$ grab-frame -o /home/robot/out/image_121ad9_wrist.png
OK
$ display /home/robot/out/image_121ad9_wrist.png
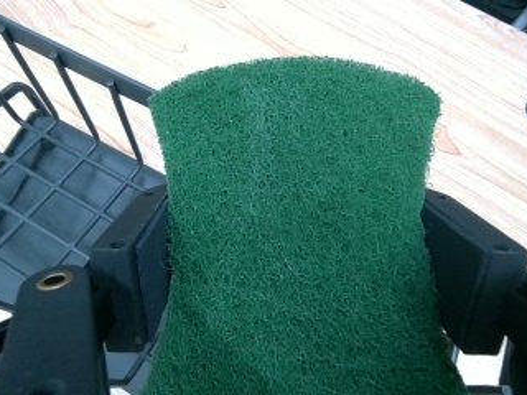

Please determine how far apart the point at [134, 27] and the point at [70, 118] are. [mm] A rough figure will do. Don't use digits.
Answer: one hundred two millimetres
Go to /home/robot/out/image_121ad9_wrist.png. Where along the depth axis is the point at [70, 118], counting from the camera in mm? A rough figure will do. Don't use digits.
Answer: two hundred forty-four millimetres
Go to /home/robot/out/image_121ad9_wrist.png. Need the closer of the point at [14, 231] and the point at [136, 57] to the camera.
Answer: the point at [14, 231]
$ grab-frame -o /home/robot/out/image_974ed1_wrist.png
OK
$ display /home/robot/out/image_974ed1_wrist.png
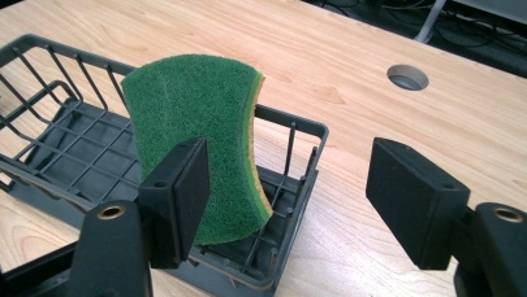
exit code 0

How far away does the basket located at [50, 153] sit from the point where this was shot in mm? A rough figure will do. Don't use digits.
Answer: two hundred thirty-one millimetres
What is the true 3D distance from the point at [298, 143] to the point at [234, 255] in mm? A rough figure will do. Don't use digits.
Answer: one hundred thirty-two millimetres
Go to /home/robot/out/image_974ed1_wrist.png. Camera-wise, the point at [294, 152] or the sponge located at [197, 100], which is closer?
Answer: the sponge located at [197, 100]
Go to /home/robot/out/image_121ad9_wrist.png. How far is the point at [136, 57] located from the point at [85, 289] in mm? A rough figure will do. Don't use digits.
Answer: two hundred fifty-eight millimetres
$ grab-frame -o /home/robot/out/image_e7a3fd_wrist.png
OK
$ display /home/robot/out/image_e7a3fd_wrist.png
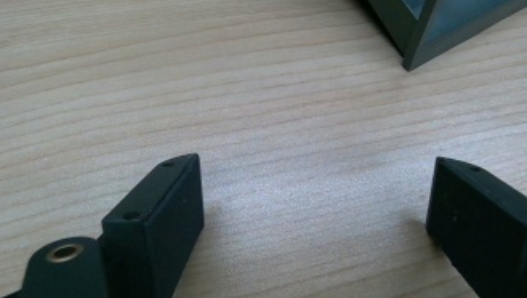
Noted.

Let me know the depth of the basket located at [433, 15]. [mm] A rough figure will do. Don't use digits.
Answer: one hundred twelve millimetres
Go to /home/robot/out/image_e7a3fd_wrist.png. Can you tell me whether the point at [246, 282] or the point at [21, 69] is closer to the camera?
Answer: the point at [246, 282]
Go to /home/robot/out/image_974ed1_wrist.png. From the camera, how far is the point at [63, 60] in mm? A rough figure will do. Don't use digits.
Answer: three hundred fifty-two millimetres
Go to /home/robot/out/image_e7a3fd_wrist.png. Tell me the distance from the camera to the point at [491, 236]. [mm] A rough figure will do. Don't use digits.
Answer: sixty-seven millimetres
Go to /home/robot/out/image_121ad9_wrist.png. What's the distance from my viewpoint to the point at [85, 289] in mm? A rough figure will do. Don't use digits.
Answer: sixty-two millimetres
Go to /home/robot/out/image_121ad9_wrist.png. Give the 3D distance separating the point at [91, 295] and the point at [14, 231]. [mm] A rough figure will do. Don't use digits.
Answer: one hundred twenty-four millimetres
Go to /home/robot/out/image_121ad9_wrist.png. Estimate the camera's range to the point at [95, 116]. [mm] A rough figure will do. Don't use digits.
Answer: two hundred forty-six millimetres
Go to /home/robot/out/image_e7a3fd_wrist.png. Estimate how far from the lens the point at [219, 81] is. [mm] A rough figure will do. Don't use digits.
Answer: one hundred thirty-six millimetres
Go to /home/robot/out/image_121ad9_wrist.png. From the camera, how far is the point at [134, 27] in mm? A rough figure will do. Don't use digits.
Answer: two hundred ninety-two millimetres
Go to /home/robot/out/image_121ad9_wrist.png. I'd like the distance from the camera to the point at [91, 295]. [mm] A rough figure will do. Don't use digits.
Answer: sixty-one millimetres
